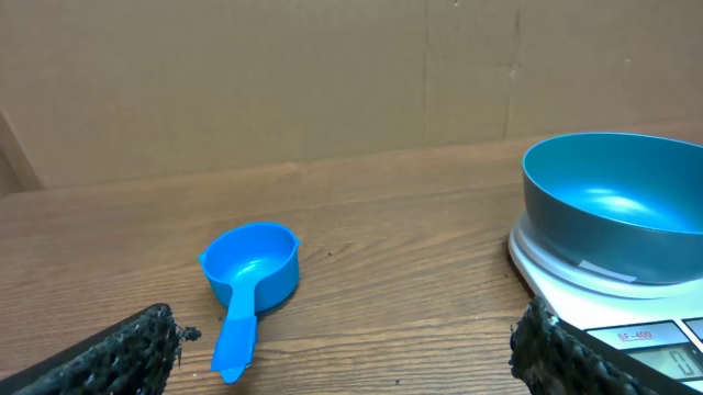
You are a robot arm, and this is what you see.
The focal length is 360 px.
1. Moving sideways at a steady speed, the white scale seen at 643,317 would exit the picture quickest by heading which way, right or left?
right
2. Would a rightward sideways sweep of the gripper, in the camera's view, be the direction that could clip the small blue scoop seen at 249,258?
no
3. After the wrist spins the camera 360 degrees about its viewing axis, where does the white scale seen at 643,317 appear, left or right?
right
